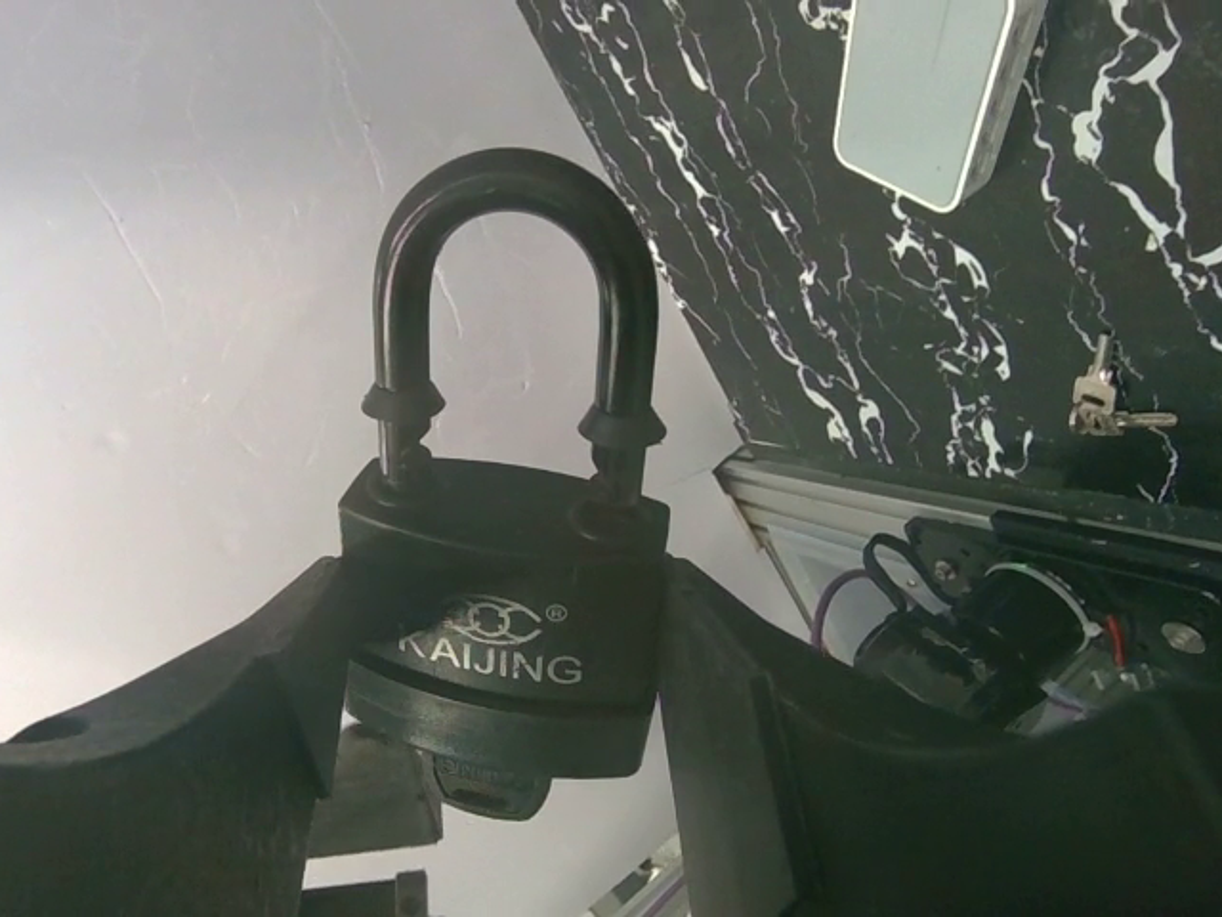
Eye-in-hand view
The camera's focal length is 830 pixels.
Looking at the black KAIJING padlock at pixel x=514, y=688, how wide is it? Approx. 4.8 cm
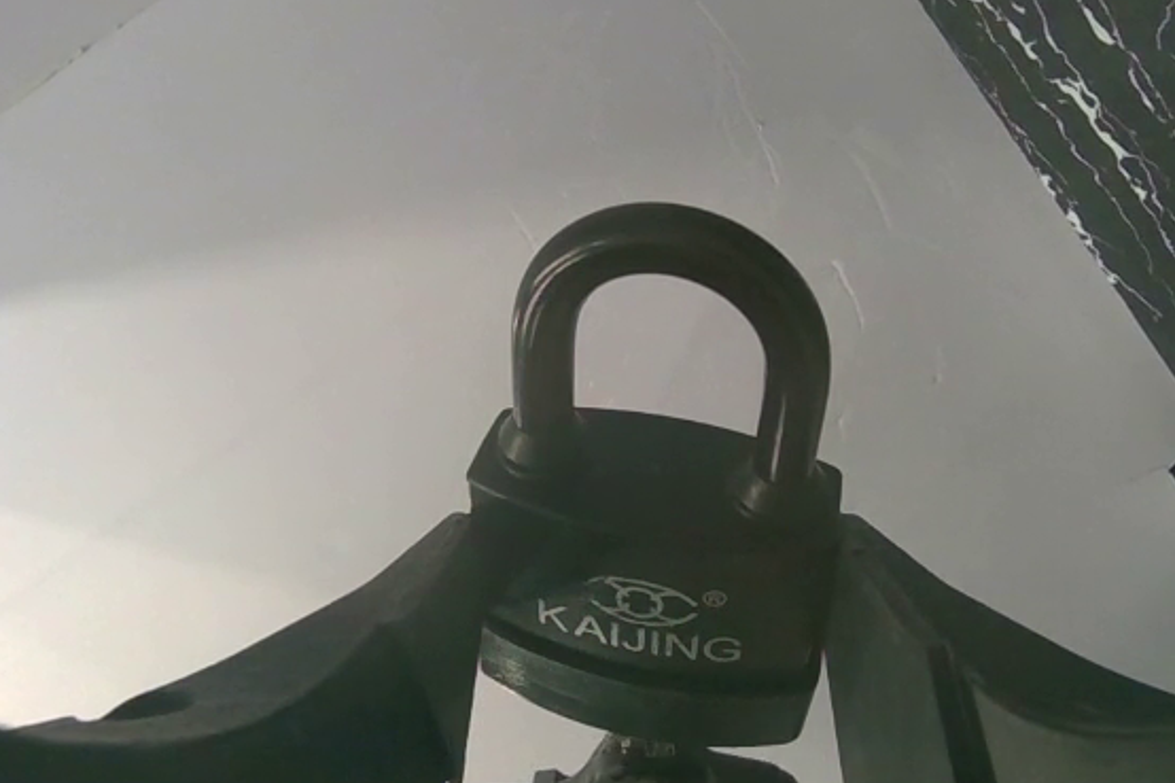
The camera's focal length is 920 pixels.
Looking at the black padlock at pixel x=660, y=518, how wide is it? Approx. 5.6 cm
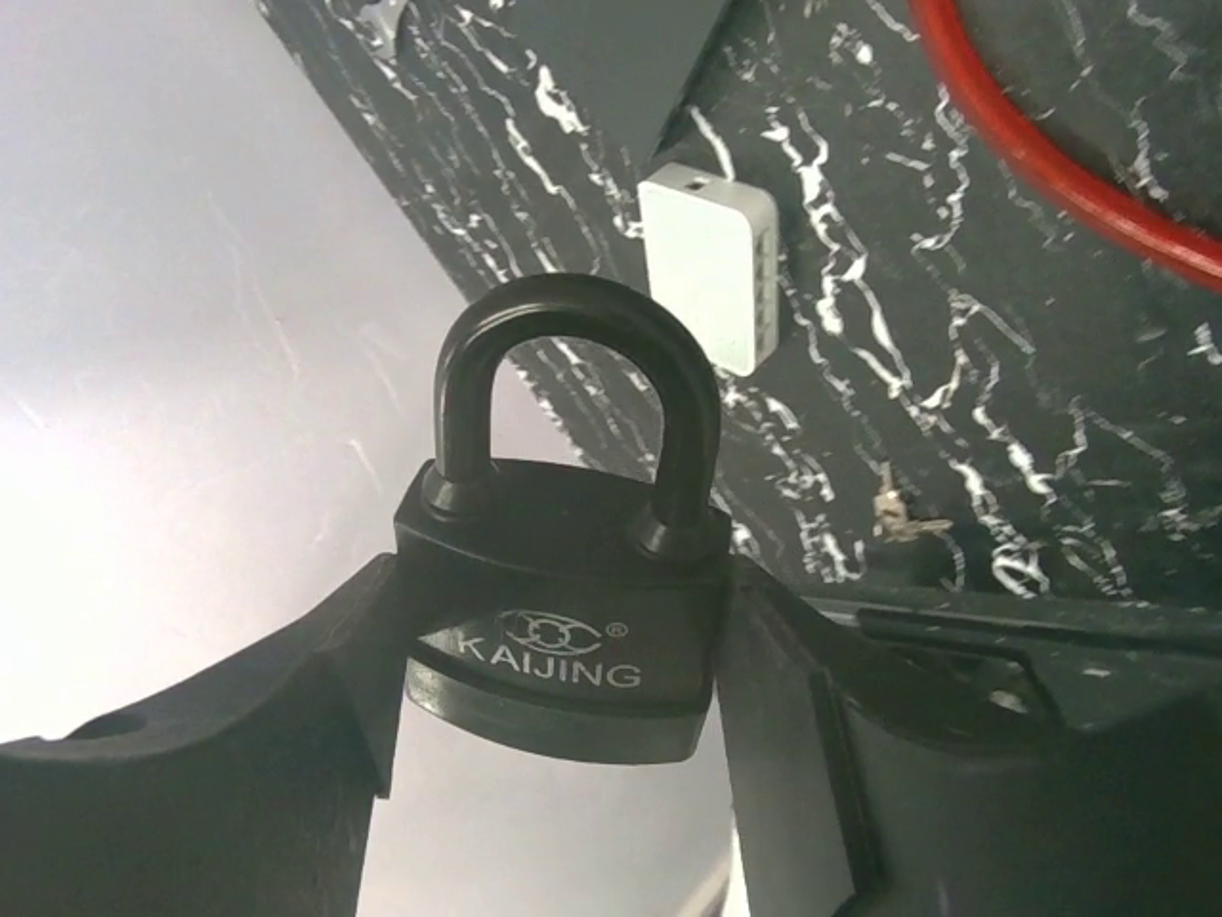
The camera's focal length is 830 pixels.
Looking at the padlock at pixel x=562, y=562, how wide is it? Approx. 5.5 cm
